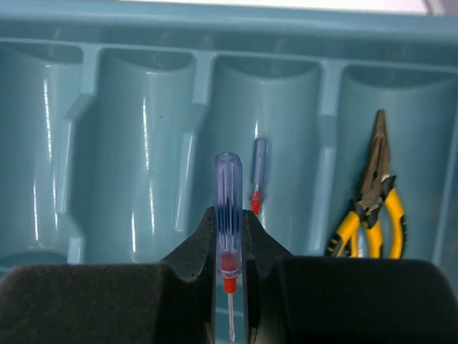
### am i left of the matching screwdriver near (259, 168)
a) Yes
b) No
a

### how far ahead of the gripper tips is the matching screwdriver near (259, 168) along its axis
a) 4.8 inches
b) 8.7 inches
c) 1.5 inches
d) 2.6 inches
a

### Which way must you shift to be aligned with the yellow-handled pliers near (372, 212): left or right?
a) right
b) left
a

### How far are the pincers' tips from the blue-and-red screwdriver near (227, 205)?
0.3 inches

